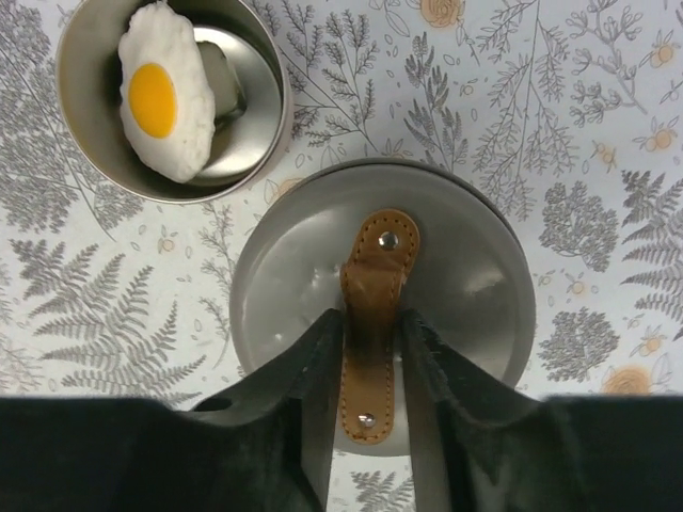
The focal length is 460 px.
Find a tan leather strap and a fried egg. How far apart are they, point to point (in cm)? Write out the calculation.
Tan leather strap: at (377, 267), depth ≈ 13.8 cm
Fried egg: at (167, 93), depth ≈ 24.4 cm
Offset across the image ≈ 14.4 cm
Depth offset = 24.4 - 13.8 = 10.6 cm
Straight-line distance = sqrt(offset across the image^2 + depth offset^2) = sqrt(14.4^2 + 10.6^2) = 17.9 cm
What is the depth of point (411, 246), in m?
0.142
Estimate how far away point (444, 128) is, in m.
0.313
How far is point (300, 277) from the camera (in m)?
0.152
